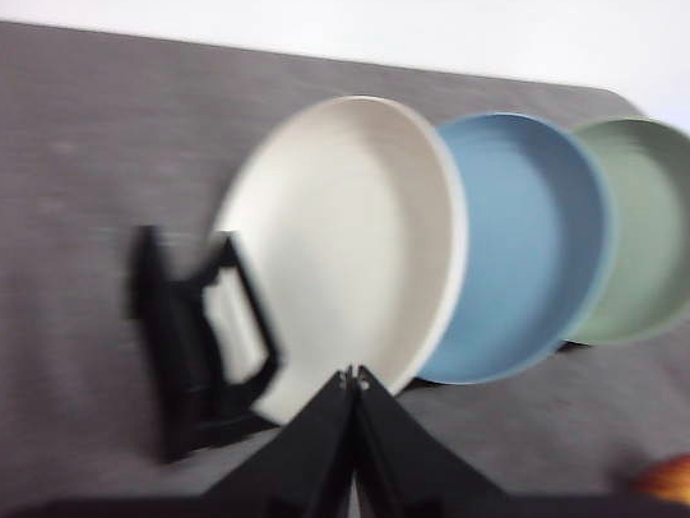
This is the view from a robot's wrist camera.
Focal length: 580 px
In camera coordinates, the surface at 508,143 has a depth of 434 mm.
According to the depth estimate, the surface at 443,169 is 323 mm from the camera.
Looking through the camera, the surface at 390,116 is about 363 mm away.
